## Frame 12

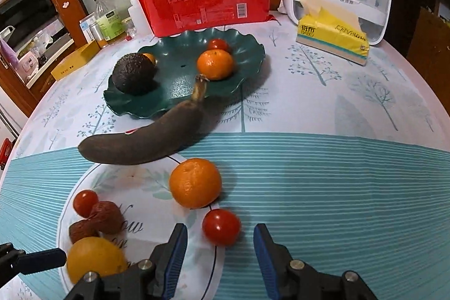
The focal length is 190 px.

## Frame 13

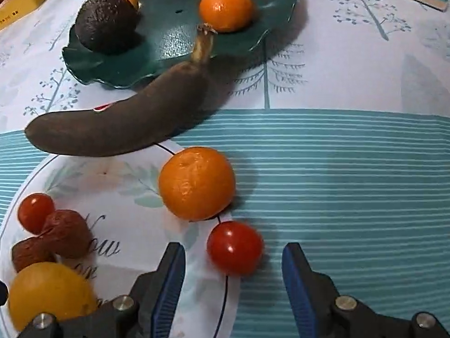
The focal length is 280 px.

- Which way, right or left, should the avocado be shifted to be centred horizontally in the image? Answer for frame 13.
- right
